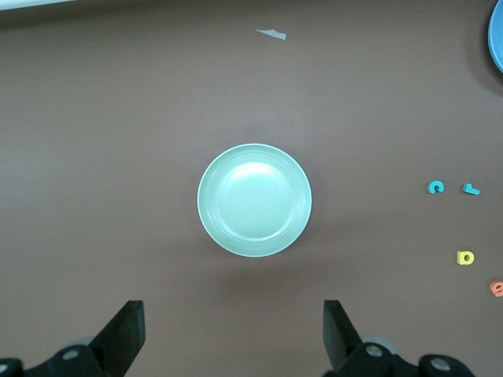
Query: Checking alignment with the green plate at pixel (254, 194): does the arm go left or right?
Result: right
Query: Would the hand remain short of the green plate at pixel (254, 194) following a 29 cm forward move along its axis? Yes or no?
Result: yes
